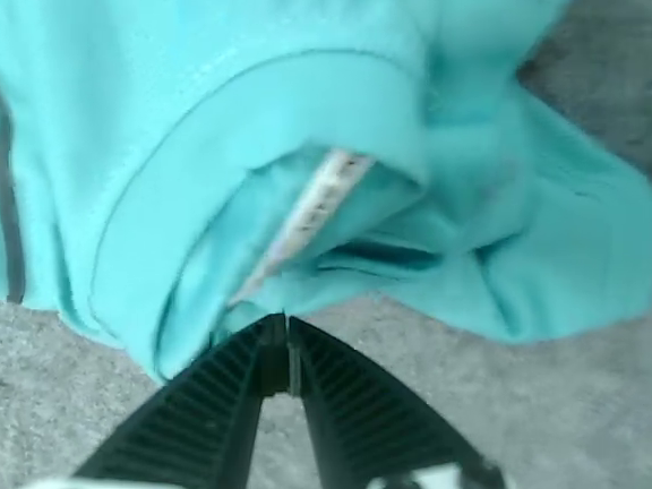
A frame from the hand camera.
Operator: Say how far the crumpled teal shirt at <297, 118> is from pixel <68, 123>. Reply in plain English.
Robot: Straight-line distance, the crumpled teal shirt at <297, 118> to pixel <68, 123>: 5.0 centimeters.
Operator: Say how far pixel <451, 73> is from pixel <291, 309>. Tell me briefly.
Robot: Straight-line distance, pixel <451, 73> to pixel <291, 309>: 7.9 centimeters.
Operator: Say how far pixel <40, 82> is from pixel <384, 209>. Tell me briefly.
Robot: Straight-line distance, pixel <40, 82> to pixel <384, 209>: 7.9 centimeters.
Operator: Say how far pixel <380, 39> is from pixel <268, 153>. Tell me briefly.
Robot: Straight-line distance, pixel <380, 39> to pixel <268, 153>: 3.1 centimeters.
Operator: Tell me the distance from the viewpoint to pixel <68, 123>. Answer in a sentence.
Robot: Relative to the camera, pixel <68, 123> sits at a depth of 10.9 centimeters.
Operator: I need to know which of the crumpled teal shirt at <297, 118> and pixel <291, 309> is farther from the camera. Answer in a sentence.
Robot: Seen from the camera, of the crumpled teal shirt at <297, 118> and pixel <291, 309> the further one is pixel <291, 309>.
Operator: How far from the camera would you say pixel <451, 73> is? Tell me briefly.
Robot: Pixel <451, 73> sits 11.7 centimeters from the camera.
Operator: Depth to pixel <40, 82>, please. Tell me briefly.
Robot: Pixel <40, 82> appears at a camera distance of 10.7 centimeters.
